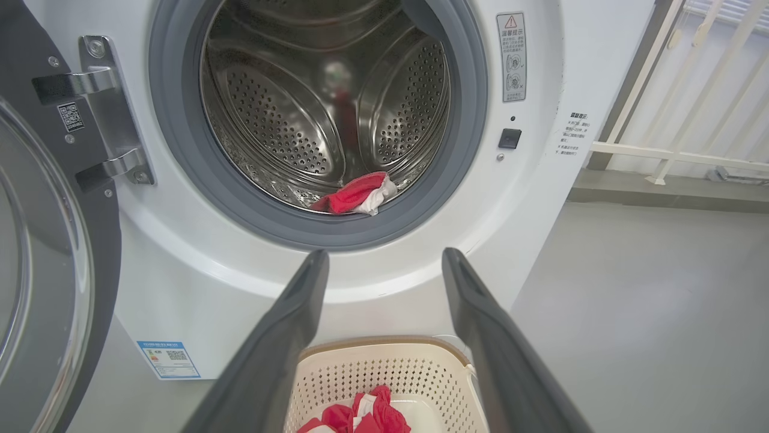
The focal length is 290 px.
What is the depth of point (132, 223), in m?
0.33
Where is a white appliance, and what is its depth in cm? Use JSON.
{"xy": [220, 238], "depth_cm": 37.2}
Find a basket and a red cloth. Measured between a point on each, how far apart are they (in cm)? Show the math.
Basket: pixel (415, 364), depth ≈ 51.8 cm
Red cloth: pixel (340, 202), depth ≈ 43.9 cm
Gap across the image ≈ 30.4 cm
Depth gap = 51.8 - 43.9 = 7.9 cm
Straight-line distance = √(gap across the image² + depth gap²) = √(30.4² + 7.9²) = 31.4 cm
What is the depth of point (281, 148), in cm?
68.9
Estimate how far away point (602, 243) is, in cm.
110.5
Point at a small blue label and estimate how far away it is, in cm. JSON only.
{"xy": [166, 353], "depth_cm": 46.4}
